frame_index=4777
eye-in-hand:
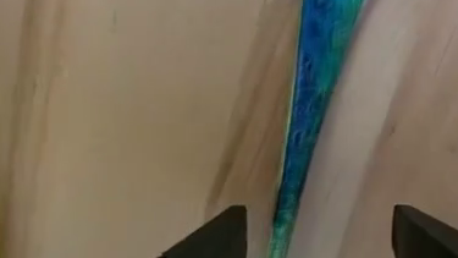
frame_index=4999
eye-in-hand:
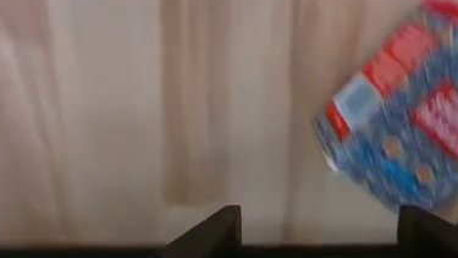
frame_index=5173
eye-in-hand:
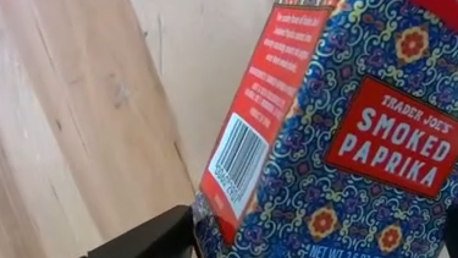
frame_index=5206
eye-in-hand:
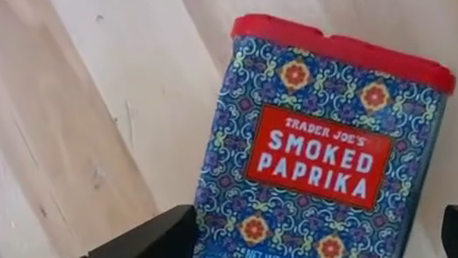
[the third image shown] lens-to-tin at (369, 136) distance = 0.088 meters
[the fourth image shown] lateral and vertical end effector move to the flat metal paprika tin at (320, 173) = Left 0.001 meters, then up 0.013 meters
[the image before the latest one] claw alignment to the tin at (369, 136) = Right 0.008 meters, then up 0.028 meters
